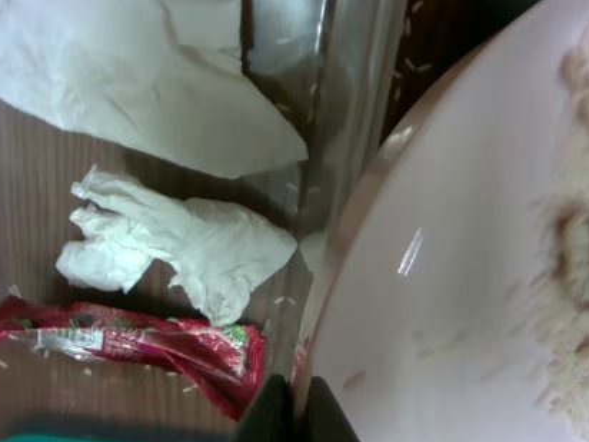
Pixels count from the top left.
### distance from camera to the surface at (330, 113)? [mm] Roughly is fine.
212 mm

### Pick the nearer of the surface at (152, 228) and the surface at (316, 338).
The surface at (316, 338)

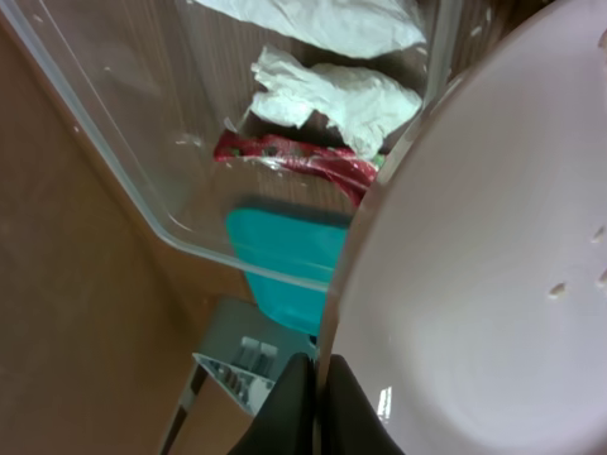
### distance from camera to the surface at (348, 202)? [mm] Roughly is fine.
367 mm

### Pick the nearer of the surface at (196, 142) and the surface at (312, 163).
The surface at (312, 163)

